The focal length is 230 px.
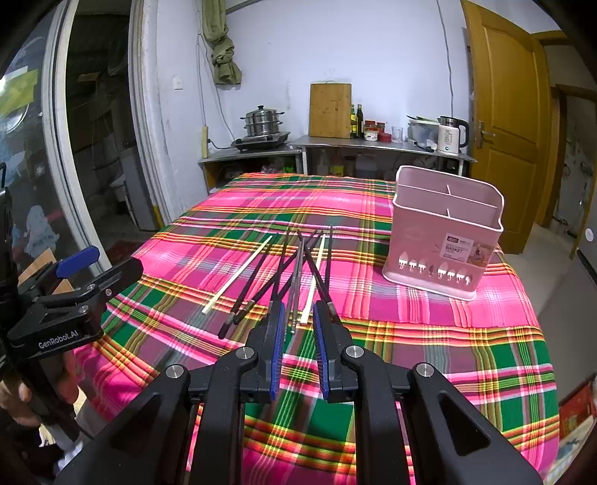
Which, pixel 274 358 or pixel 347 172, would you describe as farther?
pixel 347 172

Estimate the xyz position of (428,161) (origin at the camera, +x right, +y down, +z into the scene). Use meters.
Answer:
(0.953, -0.645, 1.376)

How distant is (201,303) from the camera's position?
0.289 m

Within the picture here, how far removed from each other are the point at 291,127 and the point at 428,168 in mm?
1101

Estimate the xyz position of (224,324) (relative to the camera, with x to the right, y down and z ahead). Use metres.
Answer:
(-0.086, 0.088, 0.256)

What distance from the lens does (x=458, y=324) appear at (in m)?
0.215

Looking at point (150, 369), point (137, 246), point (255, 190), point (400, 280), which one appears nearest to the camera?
point (150, 369)

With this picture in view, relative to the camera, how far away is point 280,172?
4.628 feet

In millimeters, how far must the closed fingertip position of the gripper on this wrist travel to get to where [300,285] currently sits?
177

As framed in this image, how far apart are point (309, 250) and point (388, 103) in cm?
159.9

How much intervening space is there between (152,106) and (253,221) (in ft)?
3.984

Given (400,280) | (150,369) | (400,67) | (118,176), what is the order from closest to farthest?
(150,369) < (400,280) < (400,67) < (118,176)

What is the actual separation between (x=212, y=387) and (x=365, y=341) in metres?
0.201

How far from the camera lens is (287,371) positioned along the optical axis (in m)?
0.202

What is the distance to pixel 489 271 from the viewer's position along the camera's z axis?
0.270 metres

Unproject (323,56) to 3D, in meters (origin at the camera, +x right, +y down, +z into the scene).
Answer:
(0.202, -1.455, 1.258)

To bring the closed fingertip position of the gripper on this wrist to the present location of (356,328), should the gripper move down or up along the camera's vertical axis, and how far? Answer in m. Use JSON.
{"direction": "down", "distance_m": 0.050}

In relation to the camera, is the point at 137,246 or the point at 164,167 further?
the point at 137,246

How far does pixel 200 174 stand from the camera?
147.4 cm

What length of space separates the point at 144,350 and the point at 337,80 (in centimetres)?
185.6

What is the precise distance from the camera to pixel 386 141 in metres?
1.375

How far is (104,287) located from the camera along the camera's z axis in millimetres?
106

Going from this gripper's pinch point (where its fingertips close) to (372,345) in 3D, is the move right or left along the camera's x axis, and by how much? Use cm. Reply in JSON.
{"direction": "right", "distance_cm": 7.8}

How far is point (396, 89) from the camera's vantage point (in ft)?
4.161

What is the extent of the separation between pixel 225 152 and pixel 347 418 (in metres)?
1.679

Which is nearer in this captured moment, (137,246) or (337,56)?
(337,56)

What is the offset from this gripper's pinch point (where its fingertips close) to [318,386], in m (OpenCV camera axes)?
(0.019, 0.089, 0.056)
